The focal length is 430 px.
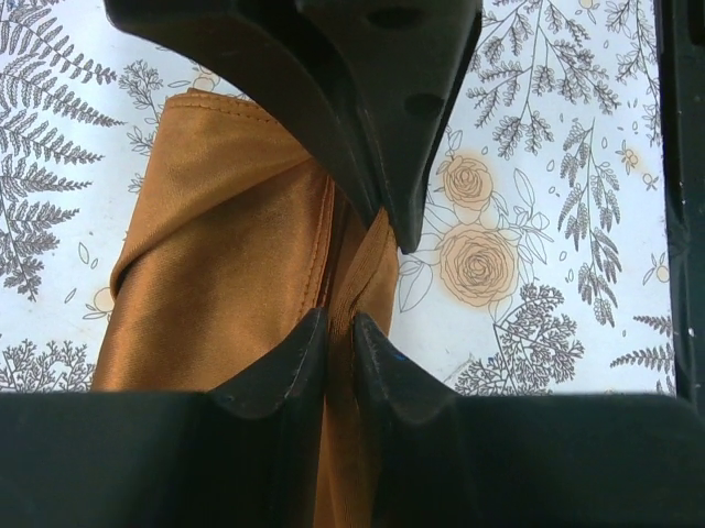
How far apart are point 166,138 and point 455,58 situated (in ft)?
0.455

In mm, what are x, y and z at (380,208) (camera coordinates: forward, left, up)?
(135, -11, 19)

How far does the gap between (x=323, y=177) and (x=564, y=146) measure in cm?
13.3

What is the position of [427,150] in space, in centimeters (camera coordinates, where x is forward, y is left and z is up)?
(10.4, -2.0, 2.9)

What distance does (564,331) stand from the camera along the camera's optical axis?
20.8cm

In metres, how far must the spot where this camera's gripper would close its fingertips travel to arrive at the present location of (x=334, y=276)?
0.040

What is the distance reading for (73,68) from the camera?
0.623 feet

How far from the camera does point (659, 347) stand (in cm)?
21.5

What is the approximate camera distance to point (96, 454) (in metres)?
0.031

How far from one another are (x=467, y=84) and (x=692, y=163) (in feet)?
0.448

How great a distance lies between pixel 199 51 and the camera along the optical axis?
0.236ft

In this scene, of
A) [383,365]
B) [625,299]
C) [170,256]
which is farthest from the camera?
[625,299]

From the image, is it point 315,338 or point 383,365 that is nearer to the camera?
point 383,365

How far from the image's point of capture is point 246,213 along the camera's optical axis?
0.183m

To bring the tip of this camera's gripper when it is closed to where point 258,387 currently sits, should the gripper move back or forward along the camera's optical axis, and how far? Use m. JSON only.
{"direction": "back", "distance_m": 0.068}

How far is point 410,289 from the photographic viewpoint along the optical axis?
19.9 cm

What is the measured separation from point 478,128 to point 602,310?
110mm

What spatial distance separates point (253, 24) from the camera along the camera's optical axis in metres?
0.061

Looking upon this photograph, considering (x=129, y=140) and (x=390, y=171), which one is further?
(x=129, y=140)

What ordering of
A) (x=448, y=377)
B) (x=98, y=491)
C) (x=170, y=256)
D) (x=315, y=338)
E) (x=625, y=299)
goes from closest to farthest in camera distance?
(x=98, y=491) → (x=315, y=338) → (x=170, y=256) → (x=448, y=377) → (x=625, y=299)

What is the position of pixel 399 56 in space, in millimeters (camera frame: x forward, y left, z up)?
(71, -9, 35)

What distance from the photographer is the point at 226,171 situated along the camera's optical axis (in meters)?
0.172

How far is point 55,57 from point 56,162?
1.93 inches

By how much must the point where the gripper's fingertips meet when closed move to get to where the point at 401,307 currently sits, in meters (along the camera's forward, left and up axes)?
(0.047, -0.028, 0.000)

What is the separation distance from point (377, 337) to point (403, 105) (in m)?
0.059

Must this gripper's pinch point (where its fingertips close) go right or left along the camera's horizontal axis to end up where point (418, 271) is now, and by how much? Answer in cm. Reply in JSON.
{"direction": "right", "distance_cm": 3.6}

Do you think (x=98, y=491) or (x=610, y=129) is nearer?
(x=98, y=491)
